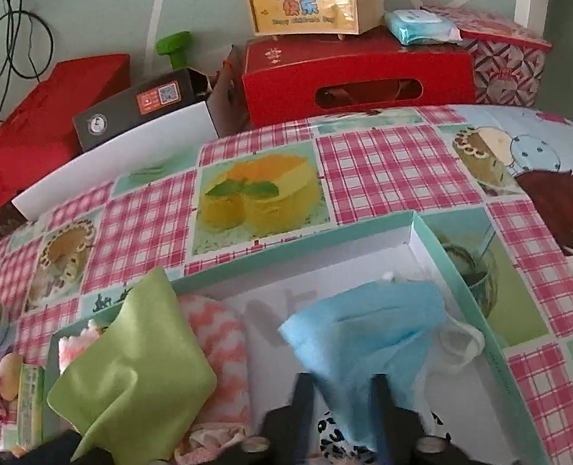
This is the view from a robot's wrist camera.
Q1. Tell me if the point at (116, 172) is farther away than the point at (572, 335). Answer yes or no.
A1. Yes

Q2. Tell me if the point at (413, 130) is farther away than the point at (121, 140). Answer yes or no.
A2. No

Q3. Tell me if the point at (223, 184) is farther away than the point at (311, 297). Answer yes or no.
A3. Yes

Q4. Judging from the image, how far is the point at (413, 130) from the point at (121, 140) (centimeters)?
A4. 37.1

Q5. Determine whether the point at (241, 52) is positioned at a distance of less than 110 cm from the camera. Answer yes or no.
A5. Yes

